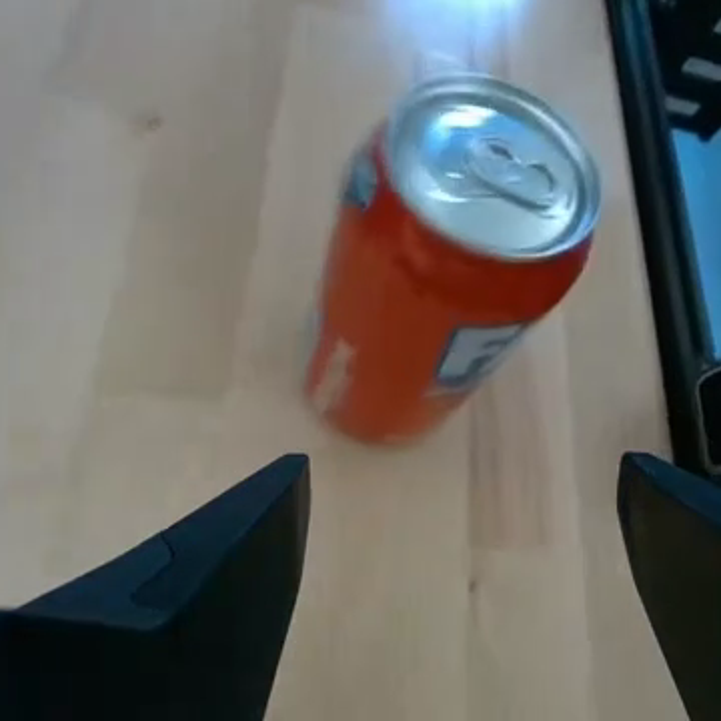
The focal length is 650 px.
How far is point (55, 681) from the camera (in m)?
0.042
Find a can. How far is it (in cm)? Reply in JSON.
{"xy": [469, 203], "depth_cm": 14.6}
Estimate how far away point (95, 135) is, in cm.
27.1
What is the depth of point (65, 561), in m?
0.204
